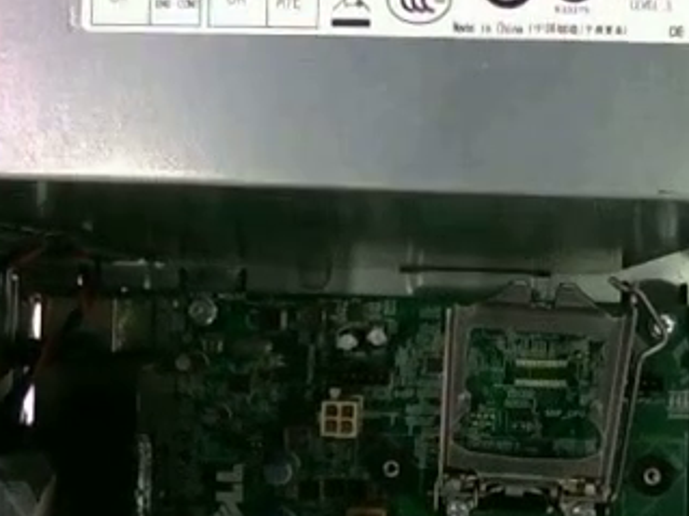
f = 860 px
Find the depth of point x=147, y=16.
roughly 112 mm
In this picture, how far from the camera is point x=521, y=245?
roughly 175 mm
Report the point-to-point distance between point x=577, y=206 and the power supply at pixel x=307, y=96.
roughly 37 mm
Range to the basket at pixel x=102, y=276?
basket not visible
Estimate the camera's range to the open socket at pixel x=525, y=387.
roughly 240 mm
